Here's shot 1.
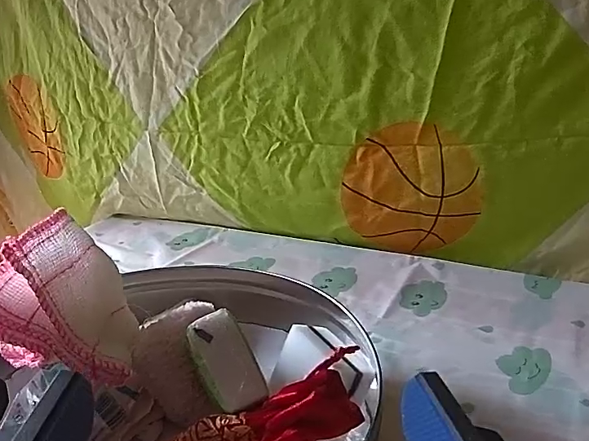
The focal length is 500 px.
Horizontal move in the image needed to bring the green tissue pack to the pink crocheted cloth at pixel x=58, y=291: left.
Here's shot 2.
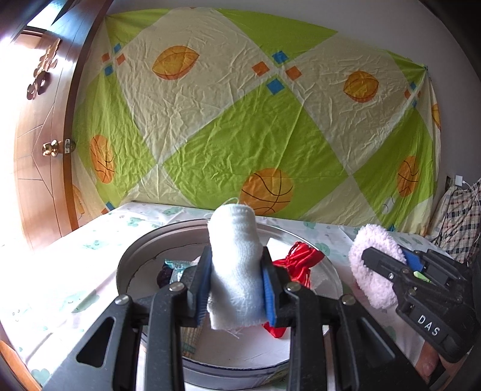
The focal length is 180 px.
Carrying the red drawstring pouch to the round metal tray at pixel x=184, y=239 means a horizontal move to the left in the frame.
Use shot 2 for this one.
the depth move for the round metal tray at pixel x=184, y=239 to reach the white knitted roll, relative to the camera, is closer
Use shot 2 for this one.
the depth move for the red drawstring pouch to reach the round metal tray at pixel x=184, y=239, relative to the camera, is farther
